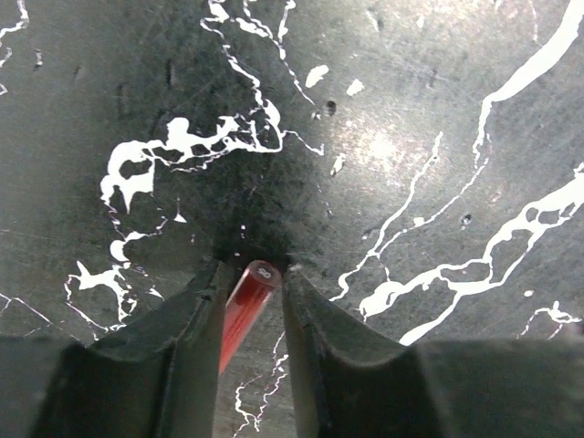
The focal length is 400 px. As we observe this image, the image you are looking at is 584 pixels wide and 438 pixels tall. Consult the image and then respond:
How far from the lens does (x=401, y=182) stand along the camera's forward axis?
0.432 feet

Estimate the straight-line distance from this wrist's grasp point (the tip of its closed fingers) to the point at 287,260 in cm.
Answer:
1.4

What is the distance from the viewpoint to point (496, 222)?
14.3 cm

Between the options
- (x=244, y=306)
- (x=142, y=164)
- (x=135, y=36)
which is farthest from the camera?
(x=244, y=306)

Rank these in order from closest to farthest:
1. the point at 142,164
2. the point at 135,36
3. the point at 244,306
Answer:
the point at 135,36, the point at 142,164, the point at 244,306

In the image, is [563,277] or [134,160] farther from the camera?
[563,277]

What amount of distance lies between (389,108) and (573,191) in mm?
71

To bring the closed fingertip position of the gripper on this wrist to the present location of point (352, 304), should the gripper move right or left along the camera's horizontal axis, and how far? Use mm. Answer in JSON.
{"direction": "right", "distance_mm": 40}

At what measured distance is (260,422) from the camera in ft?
0.684

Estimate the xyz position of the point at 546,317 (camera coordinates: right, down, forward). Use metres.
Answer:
(0.105, 0.041, 0.171)

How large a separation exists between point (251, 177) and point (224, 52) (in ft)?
0.127

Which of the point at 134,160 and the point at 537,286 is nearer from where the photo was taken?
the point at 134,160

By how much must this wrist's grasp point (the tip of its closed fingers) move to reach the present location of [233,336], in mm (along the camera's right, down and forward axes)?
(-8, 26, 2)

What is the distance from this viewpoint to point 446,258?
15.1cm

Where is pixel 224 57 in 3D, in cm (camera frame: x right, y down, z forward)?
(-1.9, -4.4, 10.7)

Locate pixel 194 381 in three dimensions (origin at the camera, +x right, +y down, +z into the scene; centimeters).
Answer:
(-2.0, 3.3, 7.8)

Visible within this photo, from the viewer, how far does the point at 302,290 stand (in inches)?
4.30

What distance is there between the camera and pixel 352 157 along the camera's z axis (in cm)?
12.6

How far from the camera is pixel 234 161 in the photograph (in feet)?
0.407

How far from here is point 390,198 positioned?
0.135m

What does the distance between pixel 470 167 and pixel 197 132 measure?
86 mm

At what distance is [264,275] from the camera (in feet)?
0.479

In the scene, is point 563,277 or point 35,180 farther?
point 563,277

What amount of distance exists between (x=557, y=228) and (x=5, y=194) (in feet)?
0.631

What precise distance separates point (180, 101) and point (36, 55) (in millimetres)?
41

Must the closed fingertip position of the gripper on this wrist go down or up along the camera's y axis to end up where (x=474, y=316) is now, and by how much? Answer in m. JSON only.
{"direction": "down", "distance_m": 0.021}

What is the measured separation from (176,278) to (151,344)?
83 millimetres
